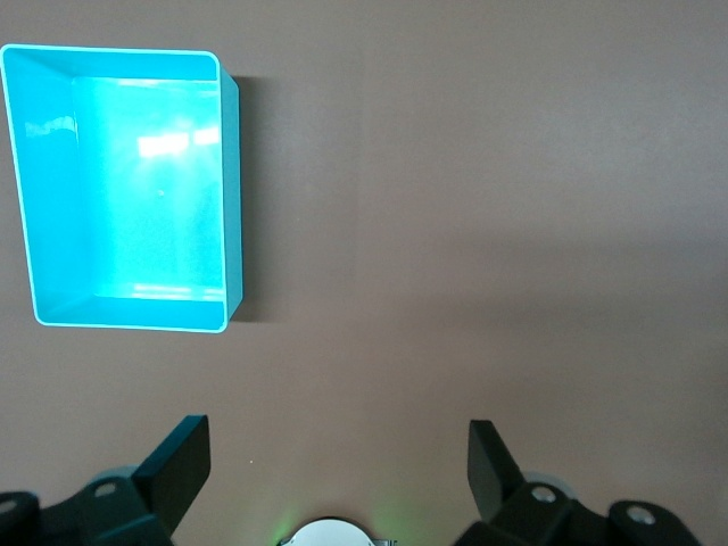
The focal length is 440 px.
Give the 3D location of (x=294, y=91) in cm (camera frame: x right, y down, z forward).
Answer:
(-9.6, -24.3, 57.4)

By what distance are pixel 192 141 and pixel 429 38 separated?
1.102ft

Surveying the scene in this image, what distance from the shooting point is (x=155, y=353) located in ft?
2.143

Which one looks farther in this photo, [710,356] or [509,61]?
[710,356]

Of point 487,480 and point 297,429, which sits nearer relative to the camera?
point 487,480

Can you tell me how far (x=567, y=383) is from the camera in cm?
65.6

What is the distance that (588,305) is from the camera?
63.0cm

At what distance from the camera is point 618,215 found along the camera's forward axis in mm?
603

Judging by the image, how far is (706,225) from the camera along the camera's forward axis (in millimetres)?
605

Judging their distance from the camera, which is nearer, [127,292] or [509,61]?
[509,61]

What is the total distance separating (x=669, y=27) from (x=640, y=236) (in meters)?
0.263

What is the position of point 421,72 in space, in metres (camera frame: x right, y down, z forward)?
(0.069, -0.265, 0.567)

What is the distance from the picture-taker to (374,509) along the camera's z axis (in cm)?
70.6

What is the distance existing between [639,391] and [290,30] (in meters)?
0.711

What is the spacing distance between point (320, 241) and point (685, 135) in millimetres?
508

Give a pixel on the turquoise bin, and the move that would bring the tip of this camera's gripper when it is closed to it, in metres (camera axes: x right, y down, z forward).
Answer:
(123,188), offset (-0.323, -0.184, 0.433)

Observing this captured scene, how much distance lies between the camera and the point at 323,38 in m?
0.559

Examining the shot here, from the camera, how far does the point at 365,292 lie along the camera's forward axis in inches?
24.79
